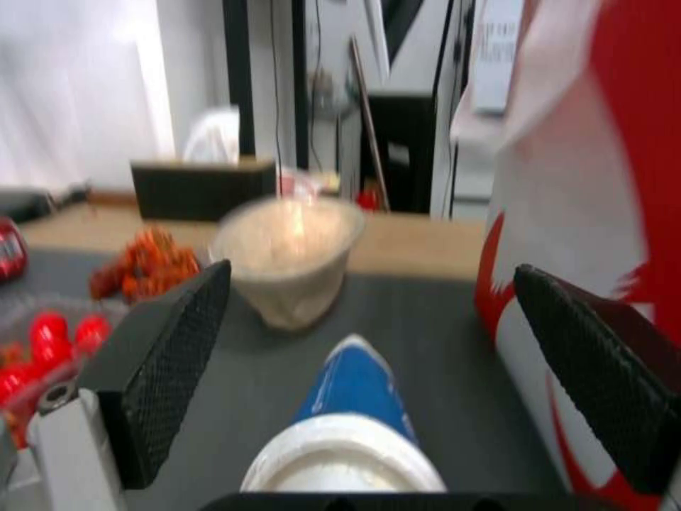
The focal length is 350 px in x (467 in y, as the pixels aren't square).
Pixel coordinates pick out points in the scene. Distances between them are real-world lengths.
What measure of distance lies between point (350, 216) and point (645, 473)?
36.3cm

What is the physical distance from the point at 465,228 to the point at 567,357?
519mm

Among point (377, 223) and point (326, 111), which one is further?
point (326, 111)

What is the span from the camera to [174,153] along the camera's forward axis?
2.276 ft

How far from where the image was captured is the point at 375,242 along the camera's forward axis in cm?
53.5

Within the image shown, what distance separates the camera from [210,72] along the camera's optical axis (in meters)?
0.78

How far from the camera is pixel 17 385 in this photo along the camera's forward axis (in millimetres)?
244

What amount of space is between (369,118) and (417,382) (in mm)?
2412

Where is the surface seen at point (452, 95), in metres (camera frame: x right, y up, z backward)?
(0.786, 0.859, -2.427)

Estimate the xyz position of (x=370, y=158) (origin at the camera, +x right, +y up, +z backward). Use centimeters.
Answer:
(23.4, 59.1, -276.2)

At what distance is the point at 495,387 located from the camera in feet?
0.92

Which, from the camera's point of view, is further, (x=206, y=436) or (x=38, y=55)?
(x=38, y=55)

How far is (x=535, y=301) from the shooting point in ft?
0.36

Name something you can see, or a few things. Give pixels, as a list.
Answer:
- cup (351, 411)

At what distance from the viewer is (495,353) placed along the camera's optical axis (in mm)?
315

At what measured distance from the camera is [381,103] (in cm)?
261.5

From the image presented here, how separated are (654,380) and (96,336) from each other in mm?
355

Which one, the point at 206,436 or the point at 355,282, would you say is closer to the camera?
the point at 206,436
